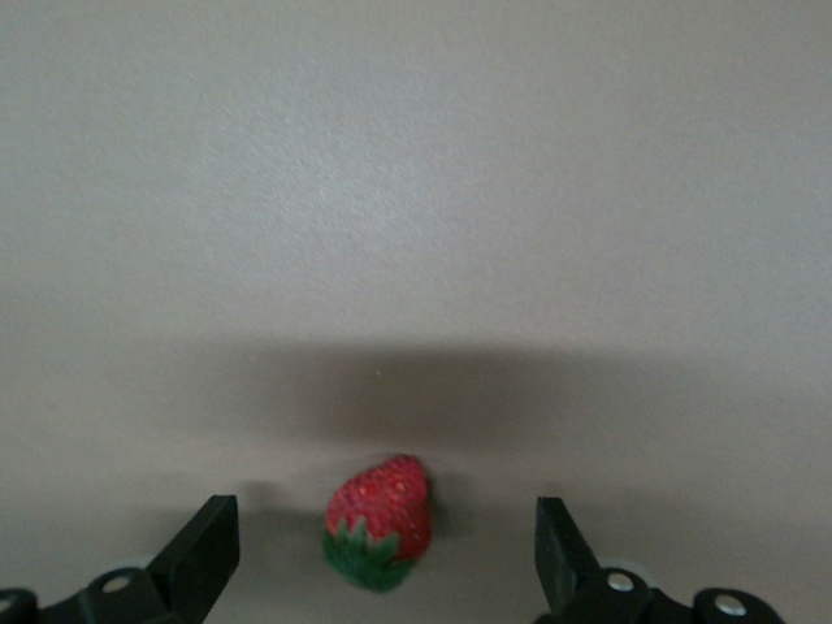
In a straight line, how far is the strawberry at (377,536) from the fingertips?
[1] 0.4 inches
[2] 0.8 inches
2
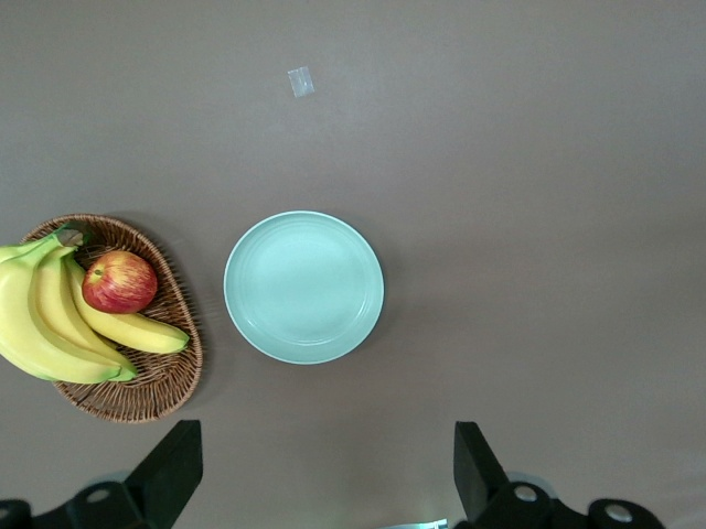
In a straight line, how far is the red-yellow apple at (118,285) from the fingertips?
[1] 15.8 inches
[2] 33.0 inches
1
